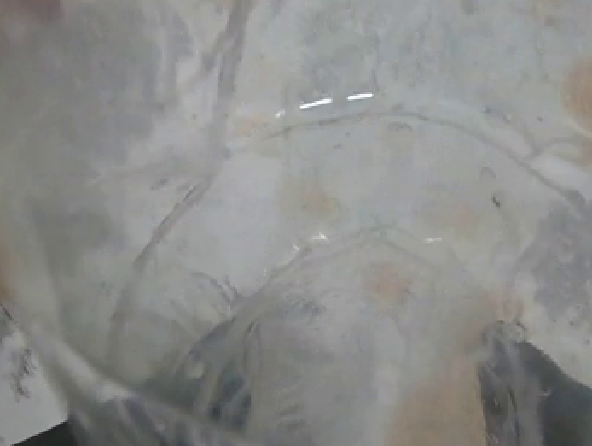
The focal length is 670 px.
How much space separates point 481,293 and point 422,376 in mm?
39

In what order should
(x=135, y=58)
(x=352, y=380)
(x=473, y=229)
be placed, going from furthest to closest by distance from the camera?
1. (x=135, y=58)
2. (x=473, y=229)
3. (x=352, y=380)

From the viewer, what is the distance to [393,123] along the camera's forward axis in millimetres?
265

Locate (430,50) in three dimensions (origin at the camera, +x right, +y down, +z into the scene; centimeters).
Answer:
(5.6, -7.1, 27.4)

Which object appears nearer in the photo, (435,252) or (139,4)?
(435,252)

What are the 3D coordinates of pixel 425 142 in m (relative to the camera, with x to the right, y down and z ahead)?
(0.051, -0.031, 0.262)

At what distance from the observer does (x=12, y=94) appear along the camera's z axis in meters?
0.275

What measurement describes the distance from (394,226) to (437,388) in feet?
0.205

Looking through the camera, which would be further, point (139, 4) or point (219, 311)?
point (139, 4)

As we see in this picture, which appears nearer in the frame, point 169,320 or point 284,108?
point 169,320

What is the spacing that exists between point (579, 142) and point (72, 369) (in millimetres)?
210

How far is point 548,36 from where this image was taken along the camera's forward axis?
27.5cm

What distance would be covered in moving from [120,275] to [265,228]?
0.055 metres

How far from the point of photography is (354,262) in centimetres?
24.9

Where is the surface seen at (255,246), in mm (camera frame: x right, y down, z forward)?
(-15, 9, 253)

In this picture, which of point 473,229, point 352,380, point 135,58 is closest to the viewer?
point 352,380

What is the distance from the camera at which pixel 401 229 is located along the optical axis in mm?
252

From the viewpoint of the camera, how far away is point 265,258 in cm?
25.1

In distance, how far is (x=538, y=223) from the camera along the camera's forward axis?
0.251m

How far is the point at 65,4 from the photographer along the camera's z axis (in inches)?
11.25

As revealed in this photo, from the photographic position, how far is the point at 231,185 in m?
0.262

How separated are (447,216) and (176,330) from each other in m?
0.109
